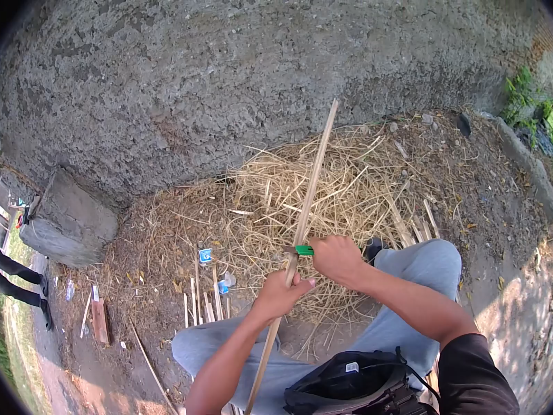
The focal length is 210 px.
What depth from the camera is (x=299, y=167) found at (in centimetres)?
90.2

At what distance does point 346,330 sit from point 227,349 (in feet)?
1.82

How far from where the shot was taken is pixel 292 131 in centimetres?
100.2

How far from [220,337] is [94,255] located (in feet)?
3.74

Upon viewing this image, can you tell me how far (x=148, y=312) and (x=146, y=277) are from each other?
7.27 inches

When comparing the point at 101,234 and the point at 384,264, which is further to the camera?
the point at 101,234

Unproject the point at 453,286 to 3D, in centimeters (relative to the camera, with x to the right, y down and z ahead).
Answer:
(34.4, 15.7, 29.0)

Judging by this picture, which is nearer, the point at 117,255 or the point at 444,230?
the point at 444,230

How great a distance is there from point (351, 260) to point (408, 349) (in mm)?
240

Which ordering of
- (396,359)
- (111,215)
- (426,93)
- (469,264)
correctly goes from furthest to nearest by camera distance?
(111,215) > (426,93) > (469,264) > (396,359)

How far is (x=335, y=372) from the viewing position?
0.29 m

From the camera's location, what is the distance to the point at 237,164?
3.510 feet

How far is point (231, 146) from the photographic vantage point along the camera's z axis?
0.97 meters

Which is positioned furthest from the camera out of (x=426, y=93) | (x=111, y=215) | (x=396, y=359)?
(x=111, y=215)

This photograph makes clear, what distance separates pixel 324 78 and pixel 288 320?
3.280ft

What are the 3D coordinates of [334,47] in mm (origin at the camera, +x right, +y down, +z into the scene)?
(217, -627, 641)

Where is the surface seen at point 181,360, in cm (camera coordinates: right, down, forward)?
(-19.8, 30.9, 31.9)

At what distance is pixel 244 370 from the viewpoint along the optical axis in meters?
0.34

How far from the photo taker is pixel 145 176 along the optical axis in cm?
96.1

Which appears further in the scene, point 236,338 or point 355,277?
point 355,277

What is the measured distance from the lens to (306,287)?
0.36 metres

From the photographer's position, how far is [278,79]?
739 mm

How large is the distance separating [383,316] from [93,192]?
1.38m
